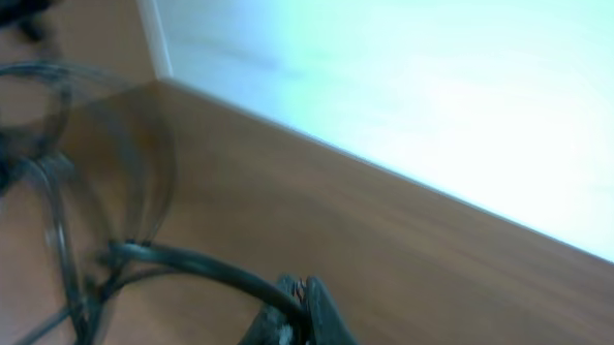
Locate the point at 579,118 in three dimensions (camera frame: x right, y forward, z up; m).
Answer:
(0.332, 0.407, 0.066)

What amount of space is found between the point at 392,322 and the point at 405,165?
289mm

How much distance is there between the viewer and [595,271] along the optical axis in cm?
44.7

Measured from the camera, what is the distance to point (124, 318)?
0.372 meters

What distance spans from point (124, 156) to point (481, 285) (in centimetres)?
62.2

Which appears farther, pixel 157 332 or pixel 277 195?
pixel 277 195

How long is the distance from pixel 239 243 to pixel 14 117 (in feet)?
2.011

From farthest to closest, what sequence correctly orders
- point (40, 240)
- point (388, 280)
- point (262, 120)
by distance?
point (262, 120), point (40, 240), point (388, 280)

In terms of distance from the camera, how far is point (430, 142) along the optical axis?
54.2cm

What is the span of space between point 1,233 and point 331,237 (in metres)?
0.465

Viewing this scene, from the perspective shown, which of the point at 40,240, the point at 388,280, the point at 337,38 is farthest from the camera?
the point at 337,38

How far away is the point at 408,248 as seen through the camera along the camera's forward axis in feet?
1.541

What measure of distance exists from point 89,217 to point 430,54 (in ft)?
1.826

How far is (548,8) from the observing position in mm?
377

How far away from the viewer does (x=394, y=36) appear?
49.9 cm

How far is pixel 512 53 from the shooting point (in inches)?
16.46

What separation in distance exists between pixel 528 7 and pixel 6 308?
693mm

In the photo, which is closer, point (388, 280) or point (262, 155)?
point (388, 280)

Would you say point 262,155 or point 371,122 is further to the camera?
point 262,155

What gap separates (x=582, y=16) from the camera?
364 mm

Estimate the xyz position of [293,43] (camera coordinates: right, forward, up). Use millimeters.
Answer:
(-26, 621, 240)

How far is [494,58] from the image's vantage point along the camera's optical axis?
17.04 inches

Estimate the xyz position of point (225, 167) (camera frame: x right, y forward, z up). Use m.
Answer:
(-0.147, 0.606, 0.009)
